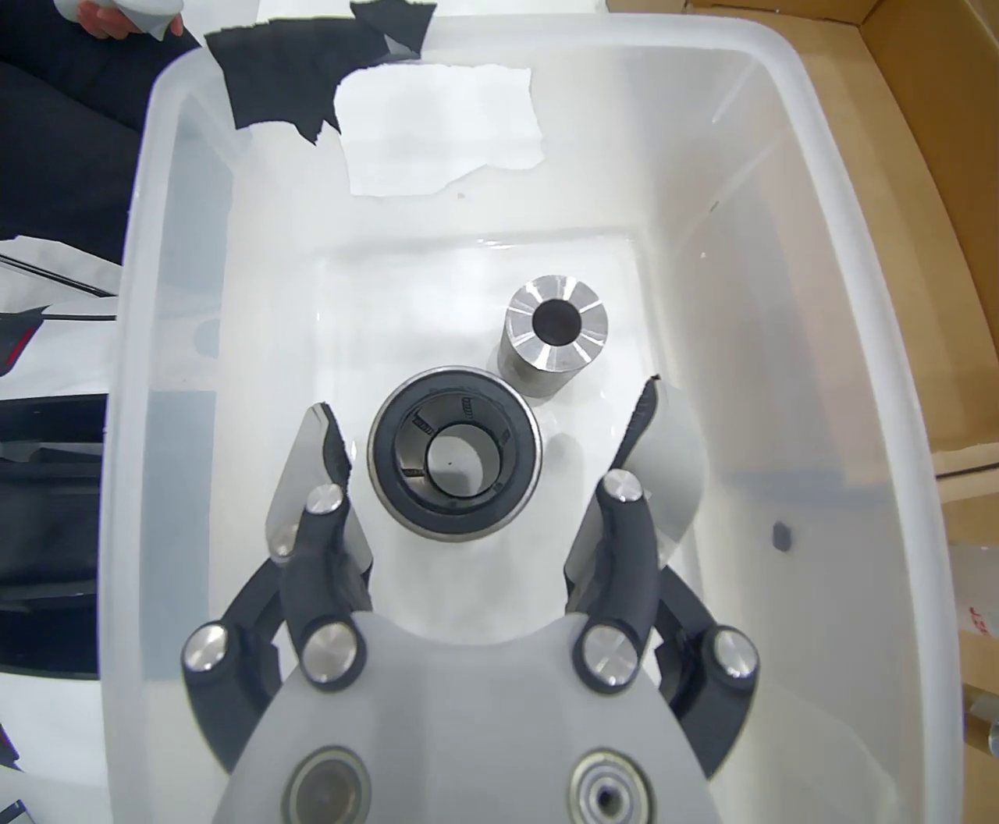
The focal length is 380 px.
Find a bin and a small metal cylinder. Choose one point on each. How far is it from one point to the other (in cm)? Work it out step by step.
Bin: pixel (827, 162), depth ≈ 9.6 cm
Small metal cylinder: pixel (557, 332), depth ≈ 13.9 cm
Difference in the image plane ≈ 8.2 cm
Depth difference = 13.9 - 9.6 = 4.3 cm
Straight-line distance = √(difference in the image plane² + depth difference²) = √(8.2² + 4.3²) = 9.3 cm
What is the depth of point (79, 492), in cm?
43.2
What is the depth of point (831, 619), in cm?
10.0
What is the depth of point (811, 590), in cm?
10.7
